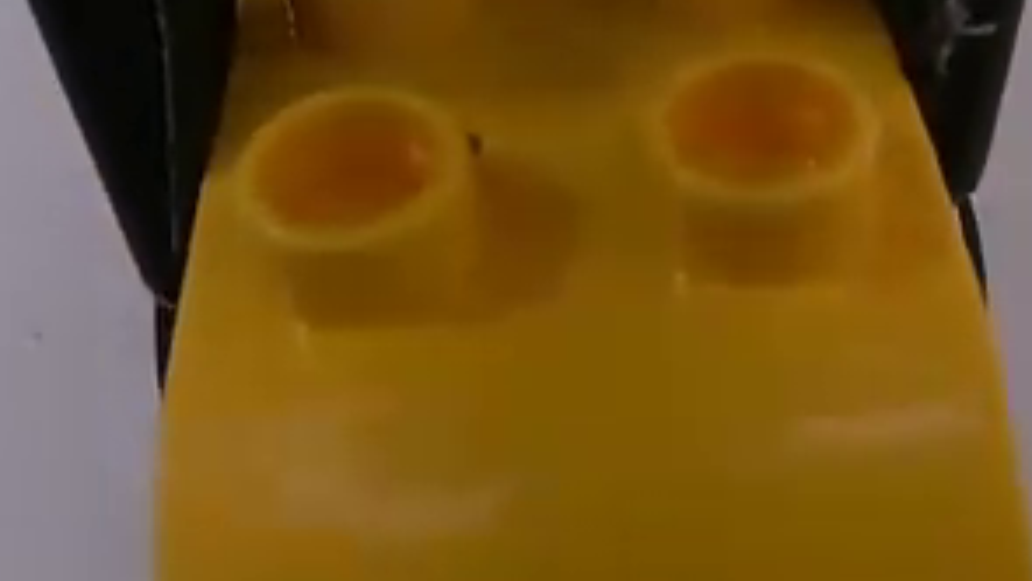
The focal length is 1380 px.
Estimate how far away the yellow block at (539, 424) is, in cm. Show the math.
Actual size ~ 3.3 cm
Opposite edges: (165, 464), (1000, 376)
Size in pixels = sqrt((1000 - 165)**2 + (464 - 376)**2) = 840 px
Distance from the camera = focal length * actual size / size in pixels = 1380 * 3.3 / 840 = 5.4 cm
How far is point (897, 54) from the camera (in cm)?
6.7
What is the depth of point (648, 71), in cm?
6.4
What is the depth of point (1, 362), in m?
0.13
